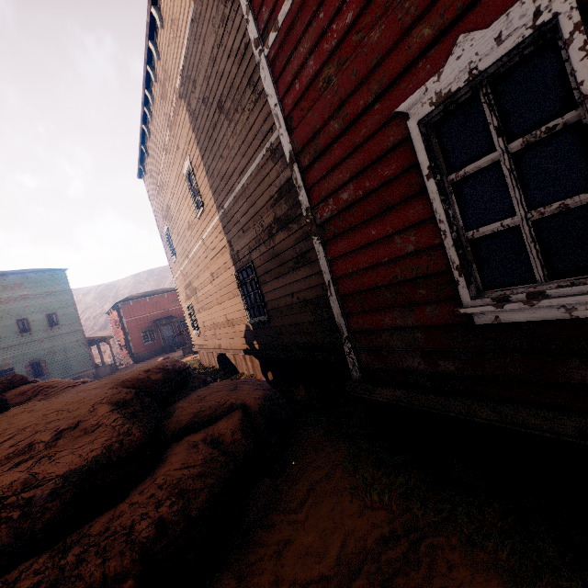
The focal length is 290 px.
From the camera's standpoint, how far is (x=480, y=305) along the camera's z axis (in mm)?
2074

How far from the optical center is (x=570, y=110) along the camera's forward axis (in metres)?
8.27

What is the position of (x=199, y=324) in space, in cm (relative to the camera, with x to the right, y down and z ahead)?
(-446, 146, 1391)

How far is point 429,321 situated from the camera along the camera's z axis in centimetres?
249

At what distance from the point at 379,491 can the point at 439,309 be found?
1.94 meters

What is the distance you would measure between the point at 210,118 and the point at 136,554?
26.5 ft

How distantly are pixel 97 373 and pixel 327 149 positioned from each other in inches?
1313

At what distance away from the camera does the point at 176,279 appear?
15.8 meters

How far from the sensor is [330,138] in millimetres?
2908

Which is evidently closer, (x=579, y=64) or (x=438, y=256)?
(x=579, y=64)

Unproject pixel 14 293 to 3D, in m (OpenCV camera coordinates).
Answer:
(-24.15, -0.04, 25.38)

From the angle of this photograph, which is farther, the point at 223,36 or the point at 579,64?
the point at 223,36

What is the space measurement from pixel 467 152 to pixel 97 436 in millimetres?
7182

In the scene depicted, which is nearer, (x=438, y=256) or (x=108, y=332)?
(x=438, y=256)

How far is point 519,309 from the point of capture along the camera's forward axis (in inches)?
73.7

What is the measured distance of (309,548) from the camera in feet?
8.75

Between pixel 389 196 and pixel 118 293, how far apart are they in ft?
299

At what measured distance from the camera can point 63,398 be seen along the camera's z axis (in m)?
4.53

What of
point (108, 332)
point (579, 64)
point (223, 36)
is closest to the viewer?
point (579, 64)

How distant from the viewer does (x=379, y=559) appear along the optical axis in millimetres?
2334

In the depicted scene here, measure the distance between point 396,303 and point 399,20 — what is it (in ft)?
7.02

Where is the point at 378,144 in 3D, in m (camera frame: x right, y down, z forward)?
(0.71, -1.26, 2.49)

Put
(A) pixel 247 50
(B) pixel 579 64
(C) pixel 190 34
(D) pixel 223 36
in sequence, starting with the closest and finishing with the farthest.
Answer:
(B) pixel 579 64
(A) pixel 247 50
(D) pixel 223 36
(C) pixel 190 34
